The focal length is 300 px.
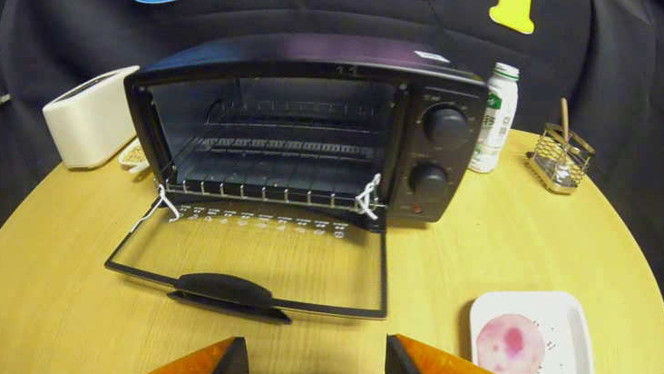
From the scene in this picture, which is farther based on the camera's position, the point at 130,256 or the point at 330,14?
the point at 330,14

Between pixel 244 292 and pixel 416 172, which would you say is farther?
pixel 416 172

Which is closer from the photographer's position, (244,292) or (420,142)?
(244,292)

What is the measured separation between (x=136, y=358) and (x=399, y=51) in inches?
16.73

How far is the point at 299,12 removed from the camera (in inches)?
21.84

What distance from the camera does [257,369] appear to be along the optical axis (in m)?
0.186

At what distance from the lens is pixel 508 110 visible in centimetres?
37.4

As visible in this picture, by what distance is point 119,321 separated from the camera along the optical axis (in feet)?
0.671

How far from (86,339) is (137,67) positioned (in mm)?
554

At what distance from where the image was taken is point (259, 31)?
1.890ft

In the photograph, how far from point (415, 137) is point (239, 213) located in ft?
0.718

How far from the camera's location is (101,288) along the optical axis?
0.764 ft

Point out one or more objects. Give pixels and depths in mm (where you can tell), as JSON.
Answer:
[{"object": "food", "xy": [510, 347], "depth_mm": 196}, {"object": "oven door", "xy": [254, 269], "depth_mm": 272}, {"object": "white bottle", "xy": [494, 117], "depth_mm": 385}, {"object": "toaster oven", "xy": [313, 128]}, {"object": "white plate", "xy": [571, 328]}, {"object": "small wire basket", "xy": [560, 155]}]

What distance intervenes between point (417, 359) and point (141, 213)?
0.373m

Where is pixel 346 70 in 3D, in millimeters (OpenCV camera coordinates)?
(11, -102, 210)

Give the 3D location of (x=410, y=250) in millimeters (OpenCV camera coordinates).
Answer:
(85, 76, 305)

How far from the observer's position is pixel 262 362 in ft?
0.632

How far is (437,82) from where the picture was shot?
0.210 meters
